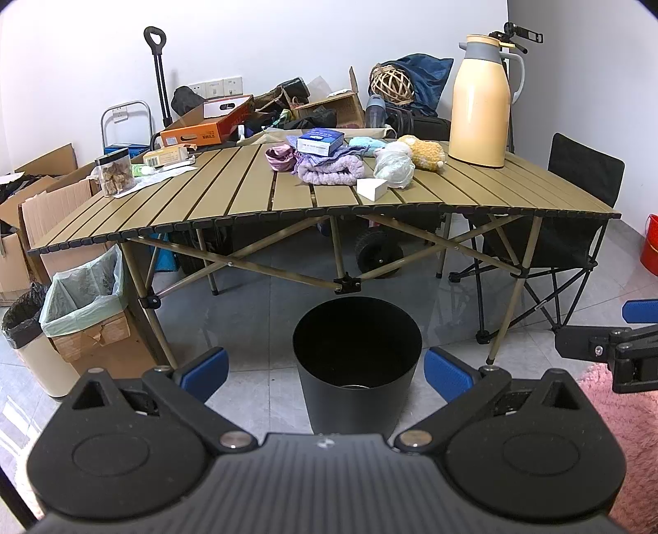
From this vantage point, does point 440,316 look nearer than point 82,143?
Yes

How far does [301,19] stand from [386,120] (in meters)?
0.697

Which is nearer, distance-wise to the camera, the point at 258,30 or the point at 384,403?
the point at 384,403

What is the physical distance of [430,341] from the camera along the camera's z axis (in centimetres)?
85.3

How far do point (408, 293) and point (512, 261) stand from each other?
45.5 centimetres

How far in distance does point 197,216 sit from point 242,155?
39.6 cm

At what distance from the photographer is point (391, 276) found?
113.1 cm

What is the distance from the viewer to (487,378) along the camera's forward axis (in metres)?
0.084

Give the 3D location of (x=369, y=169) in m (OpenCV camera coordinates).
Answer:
(0.078, -0.201, 0.562)

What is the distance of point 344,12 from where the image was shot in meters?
1.030

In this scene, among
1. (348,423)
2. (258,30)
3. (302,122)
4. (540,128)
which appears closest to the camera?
(348,423)

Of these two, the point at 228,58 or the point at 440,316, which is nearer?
the point at 440,316

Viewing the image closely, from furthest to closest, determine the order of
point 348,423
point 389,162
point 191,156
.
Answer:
1. point 191,156
2. point 348,423
3. point 389,162

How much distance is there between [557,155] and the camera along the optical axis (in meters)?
0.774

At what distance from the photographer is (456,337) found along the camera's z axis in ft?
2.814

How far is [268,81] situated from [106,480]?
1.498 meters

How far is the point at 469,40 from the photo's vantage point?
1.611 ft

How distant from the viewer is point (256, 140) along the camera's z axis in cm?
86.0

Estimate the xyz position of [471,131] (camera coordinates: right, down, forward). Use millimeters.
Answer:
(320, -319, 582)

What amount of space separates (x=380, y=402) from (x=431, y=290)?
2.225 feet

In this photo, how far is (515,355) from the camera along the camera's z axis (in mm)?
771

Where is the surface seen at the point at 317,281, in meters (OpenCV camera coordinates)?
(-0.019, 0.013, 0.551)

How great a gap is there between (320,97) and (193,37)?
705 millimetres
